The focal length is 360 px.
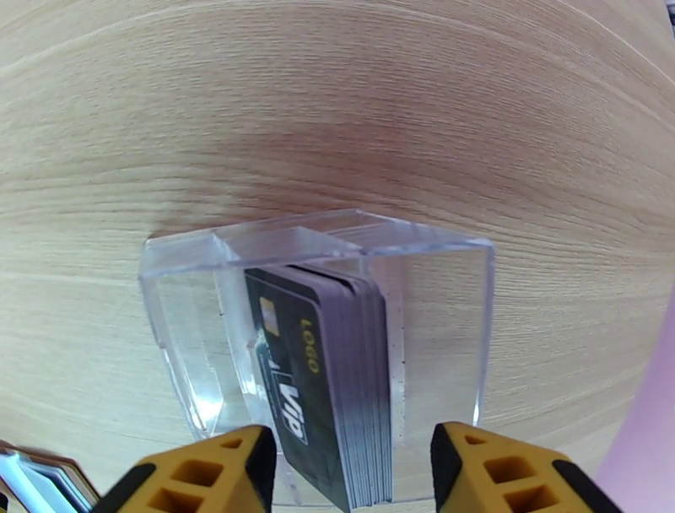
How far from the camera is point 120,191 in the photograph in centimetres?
12.4

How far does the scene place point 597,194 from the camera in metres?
0.164

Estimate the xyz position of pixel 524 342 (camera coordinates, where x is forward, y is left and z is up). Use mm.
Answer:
(179, -99, -44)

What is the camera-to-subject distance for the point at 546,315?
17.7cm

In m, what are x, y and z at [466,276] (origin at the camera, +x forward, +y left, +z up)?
(0.160, -0.055, -0.005)

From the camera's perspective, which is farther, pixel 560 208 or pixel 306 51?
pixel 560 208

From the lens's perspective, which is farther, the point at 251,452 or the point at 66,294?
the point at 66,294

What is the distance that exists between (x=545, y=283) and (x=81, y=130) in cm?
24.3

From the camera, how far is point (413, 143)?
0.460ft

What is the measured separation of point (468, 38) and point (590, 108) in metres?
0.086

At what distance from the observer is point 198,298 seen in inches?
5.57

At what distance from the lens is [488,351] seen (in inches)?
6.87

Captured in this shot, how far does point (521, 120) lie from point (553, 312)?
0.353 feet

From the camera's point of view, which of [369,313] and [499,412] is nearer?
[369,313]

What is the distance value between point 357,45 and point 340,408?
0.439 ft

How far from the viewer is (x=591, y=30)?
0.137 metres

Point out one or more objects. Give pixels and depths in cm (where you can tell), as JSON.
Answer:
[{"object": "credit cards", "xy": [337, 371], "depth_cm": 8.8}, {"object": "clear case", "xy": [439, 278]}]

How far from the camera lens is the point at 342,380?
8.9cm
